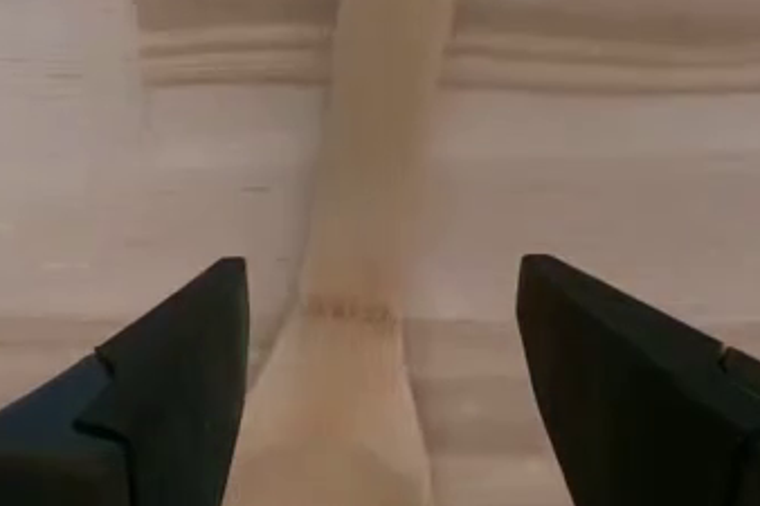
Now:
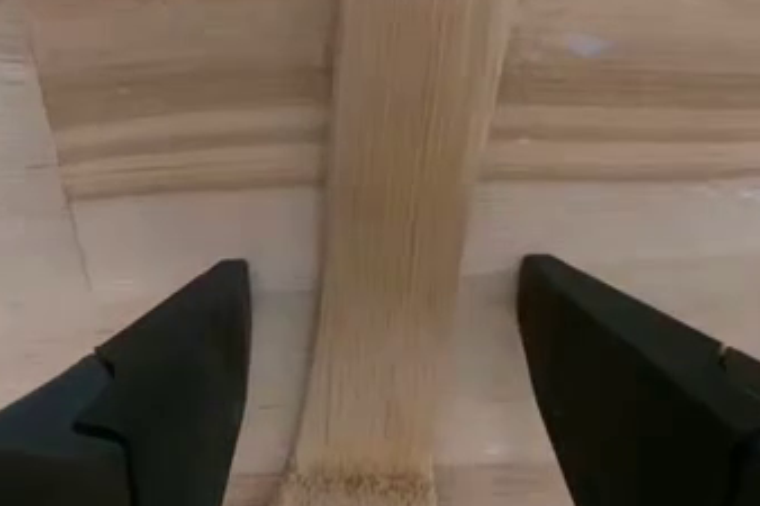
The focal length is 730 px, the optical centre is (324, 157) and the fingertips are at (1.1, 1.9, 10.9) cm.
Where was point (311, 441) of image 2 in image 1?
[309, 277]
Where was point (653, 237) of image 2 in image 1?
[570, 137]
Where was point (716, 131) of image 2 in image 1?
[615, 57]
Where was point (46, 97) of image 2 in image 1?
[137, 10]
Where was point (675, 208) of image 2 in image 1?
[586, 115]
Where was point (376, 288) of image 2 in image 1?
[362, 171]
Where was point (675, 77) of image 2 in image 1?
[585, 15]
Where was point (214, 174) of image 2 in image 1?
[252, 71]
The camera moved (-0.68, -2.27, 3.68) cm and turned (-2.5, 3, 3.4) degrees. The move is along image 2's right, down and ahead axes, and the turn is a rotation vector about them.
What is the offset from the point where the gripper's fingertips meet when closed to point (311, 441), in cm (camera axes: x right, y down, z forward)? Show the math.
In image 1: (309, 277)
Lens distortion: small
Without the rotation = (309, 277) rotated by (2.5, -3, -3.4) degrees = (277, 247)
Parallax in y = 247 - 441 = -194 px
Pixels from centre = 247 - 157 = 90 px
Depth = (focal length * move down - pixels from centre * move ahead) / parallax = (730 * (-2.27) - 90 * 3.68) / (-194) = (-1657.1 - 331.2) / (-194) = -1988.3 / (-194) = 10.2 cm
Right of the camera = (x - centre x) * depth / focal length = (311 - 324) * 10.2 / 730 = -0.2 cm
Down from the camera = (y - centre y) * depth / focal length = (441 - 157) * 10.2 / 730 = 4.0 cm
Offset = (right, down, depth) - fingertips = (-0.2, 4.0, 10.2) - (1.1, 1.9, 10.9) = (-1.3, 2.1, -0.7) cm
Is that point where the fingertips would close? no
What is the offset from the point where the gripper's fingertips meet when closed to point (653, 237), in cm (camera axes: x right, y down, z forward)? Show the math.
In image 1: (570, 137)
Lens distortion: small
Without the rotation = (570, 137) rotated by (2.5, -3, -3.4) degrees = (526, 92)
Parallax in y = 92 - 237 = -145 px
Pixels from centre = 92 - 157 = -65 px
Depth = (focal length * move down - pixels from centre * move ahead) / parallax = (730 * (-2.27) - (-65) * 3.68) / (-145) = (-1657.1 - (-239.2)) / (-145) = -1417.9 / (-145) = 9.8 cm
Right of the camera = (x - centre x) * depth / focal length = (653 - 324) * 9.8 / 730 = 4.4 cm
Down from the camera = (y - centre y) * depth / focal length = (237 - 157) * 9.8 / 730 = 1.1 cm
Offset = (right, down, depth) - fingertips = (4.4, 1.1, 9.8) - (1.1, 1.9, 10.9) = (3.3, -0.8, -1.1) cm
Is that point where the fingertips would close? maybe
